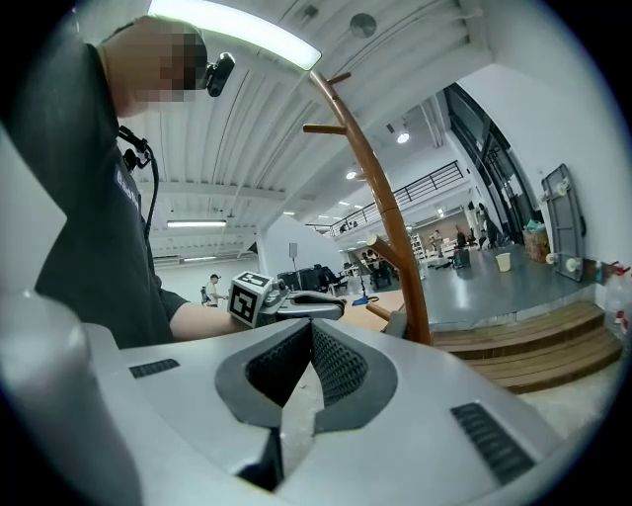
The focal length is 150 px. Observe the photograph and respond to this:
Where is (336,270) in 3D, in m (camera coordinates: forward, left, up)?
(5.662, -0.799, -0.775)

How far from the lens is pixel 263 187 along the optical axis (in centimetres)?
262.2

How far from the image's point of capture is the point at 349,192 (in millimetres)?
4949

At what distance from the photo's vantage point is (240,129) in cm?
136.4

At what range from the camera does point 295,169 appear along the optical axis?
2382mm

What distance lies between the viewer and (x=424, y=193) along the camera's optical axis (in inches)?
187.28

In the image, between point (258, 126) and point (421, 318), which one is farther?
point (258, 126)

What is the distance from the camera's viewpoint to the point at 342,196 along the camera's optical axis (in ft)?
16.40

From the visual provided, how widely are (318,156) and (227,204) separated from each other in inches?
80.25

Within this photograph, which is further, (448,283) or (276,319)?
(448,283)

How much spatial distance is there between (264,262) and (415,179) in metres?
6.04

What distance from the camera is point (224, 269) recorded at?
4422mm

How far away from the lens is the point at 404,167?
482.4cm

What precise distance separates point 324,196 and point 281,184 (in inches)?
105.45

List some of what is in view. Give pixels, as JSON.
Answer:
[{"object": "pole", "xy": [396, 247]}]

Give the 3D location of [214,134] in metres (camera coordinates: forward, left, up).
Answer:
(1.290, 1.174, 1.346)

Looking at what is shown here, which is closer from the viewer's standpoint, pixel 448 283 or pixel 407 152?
pixel 448 283

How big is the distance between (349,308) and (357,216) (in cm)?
522.1
